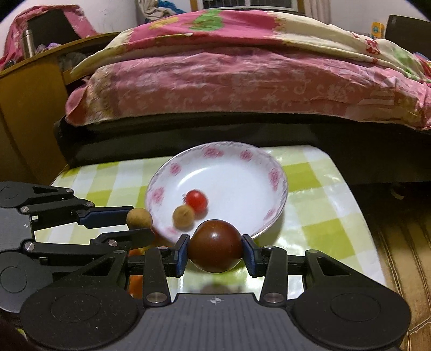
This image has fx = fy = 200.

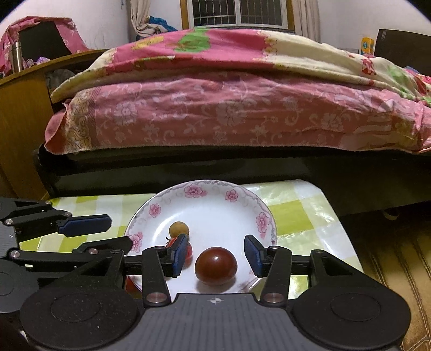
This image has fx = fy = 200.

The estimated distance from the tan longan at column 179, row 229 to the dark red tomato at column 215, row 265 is 8 cm.
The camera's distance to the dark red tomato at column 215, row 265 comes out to 18 cm.
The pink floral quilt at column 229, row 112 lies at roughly 26 cm from the camera.
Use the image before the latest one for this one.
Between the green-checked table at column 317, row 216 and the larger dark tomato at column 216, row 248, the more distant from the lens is the green-checked table.
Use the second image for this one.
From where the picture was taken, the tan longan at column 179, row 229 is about 23 cm away.
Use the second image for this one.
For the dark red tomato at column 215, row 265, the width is 4 cm.
